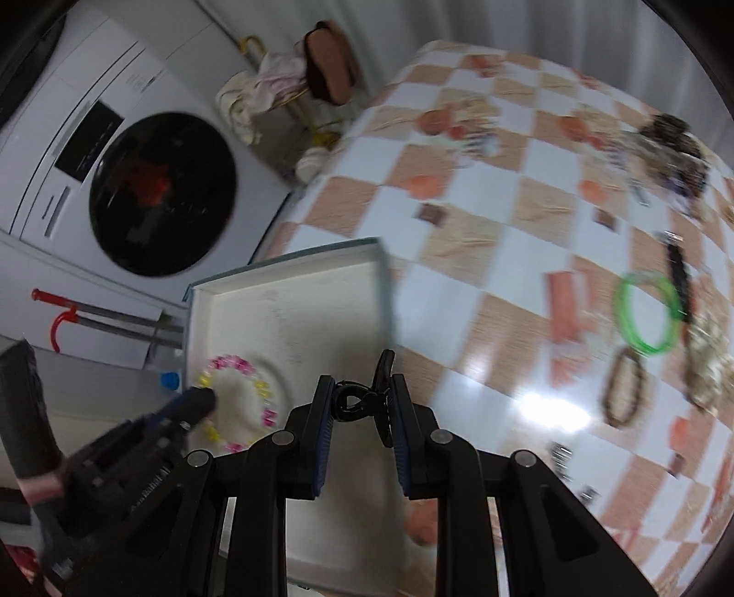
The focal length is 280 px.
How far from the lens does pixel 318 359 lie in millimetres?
231

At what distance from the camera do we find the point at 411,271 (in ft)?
0.75

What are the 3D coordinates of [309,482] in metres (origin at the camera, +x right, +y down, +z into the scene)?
(-0.013, 0.043, 0.062)

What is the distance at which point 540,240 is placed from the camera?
0.20 meters

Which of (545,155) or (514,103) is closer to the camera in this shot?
(545,155)

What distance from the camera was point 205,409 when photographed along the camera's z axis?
16.6 cm

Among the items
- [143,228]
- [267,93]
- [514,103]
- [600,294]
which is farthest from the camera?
[143,228]

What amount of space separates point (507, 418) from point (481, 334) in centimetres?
6.7

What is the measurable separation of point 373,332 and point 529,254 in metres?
0.15

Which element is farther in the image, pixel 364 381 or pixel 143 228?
pixel 143 228

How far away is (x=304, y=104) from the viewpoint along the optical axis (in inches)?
28.72

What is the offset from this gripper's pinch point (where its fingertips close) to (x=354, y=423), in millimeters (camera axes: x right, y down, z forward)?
(-5, 49, 80)

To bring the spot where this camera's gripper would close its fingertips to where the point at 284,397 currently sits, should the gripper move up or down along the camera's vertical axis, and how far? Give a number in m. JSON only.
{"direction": "down", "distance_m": 0.037}

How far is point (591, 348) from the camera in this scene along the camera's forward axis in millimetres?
164

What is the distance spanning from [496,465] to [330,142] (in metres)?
1.13

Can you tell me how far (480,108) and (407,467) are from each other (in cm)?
36.5

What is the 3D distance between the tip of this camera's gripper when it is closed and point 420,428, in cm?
5.4

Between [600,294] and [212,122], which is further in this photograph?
[212,122]

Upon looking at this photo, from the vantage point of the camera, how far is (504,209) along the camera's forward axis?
215 millimetres

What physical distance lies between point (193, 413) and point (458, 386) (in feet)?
0.62

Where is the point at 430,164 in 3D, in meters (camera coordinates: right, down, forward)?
(0.071, -0.149, 0.249)

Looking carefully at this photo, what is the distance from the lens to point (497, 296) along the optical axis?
0.20m

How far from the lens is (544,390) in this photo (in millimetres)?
172

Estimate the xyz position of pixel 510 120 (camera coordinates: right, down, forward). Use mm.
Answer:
(173, -222, 234)

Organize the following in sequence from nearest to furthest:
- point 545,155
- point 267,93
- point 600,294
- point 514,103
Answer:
1. point 600,294
2. point 545,155
3. point 514,103
4. point 267,93

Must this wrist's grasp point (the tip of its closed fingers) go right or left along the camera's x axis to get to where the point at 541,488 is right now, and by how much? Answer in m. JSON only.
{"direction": "right", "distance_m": 0.043}

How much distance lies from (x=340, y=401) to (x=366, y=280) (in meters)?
0.14
